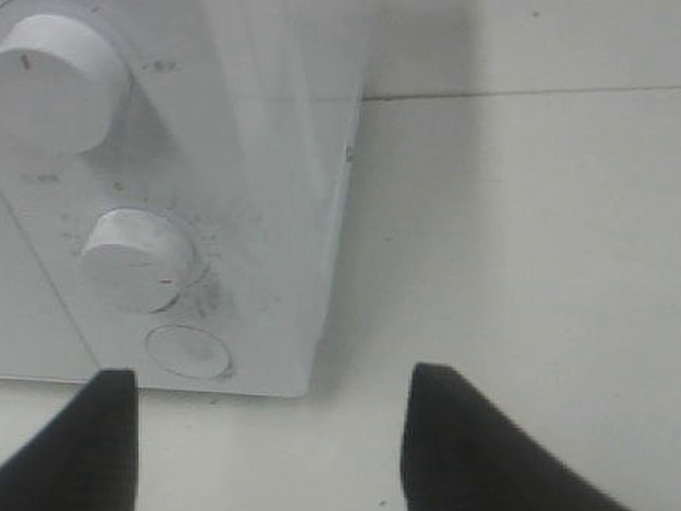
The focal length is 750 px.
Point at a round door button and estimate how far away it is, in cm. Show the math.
Pixel: (190, 350)
Endpoints: (145, 341), (231, 362)
Size in the image = √((231 - 145)² + (362 - 341)²) = 89 px
Real size ≈ 3.7 cm
Depth = focal length · real size / size in the image = 750 · 3.7 / 89 = 31.2 cm
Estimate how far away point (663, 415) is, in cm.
30.9
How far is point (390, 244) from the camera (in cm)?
40.5
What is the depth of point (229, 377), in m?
0.32
